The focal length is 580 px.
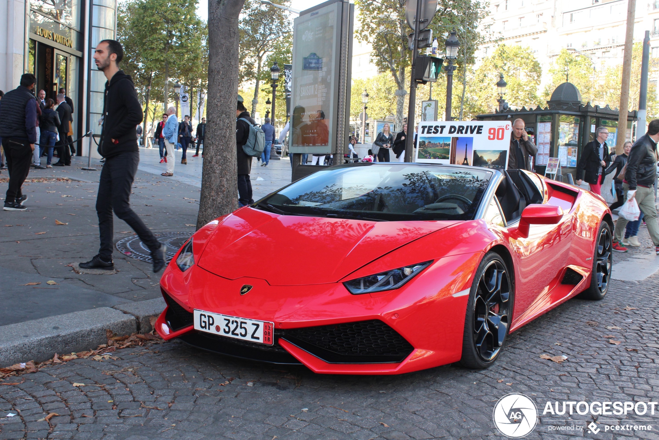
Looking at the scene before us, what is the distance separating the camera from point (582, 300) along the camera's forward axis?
17.0 feet

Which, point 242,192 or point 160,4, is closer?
point 242,192

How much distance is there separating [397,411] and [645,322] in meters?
2.75

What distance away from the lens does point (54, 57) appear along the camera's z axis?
59.5ft

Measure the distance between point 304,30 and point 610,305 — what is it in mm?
5083

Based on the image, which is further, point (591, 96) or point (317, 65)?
point (591, 96)

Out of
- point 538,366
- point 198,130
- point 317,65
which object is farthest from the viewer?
point 198,130

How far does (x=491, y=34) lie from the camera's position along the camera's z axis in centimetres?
3878

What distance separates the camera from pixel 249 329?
2830 mm

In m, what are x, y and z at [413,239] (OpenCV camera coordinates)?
(0.46, 0.10, 3.18)

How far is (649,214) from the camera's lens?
8.00 meters

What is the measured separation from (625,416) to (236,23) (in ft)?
15.7

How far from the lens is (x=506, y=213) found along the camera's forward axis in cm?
387

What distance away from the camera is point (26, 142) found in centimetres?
777

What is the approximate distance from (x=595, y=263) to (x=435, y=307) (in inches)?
110

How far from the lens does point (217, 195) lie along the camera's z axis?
5953 millimetres

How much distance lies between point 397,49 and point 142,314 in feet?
135

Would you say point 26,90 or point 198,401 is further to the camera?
point 26,90

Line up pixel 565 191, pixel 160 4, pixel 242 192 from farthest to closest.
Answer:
pixel 160 4 > pixel 242 192 > pixel 565 191

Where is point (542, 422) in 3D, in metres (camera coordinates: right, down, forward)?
(0.96, 0.92, 2.65)

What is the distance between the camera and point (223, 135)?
5.87 m

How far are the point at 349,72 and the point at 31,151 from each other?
173 inches

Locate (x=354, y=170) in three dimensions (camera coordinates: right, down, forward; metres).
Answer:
(0.19, -0.38, 4.47)
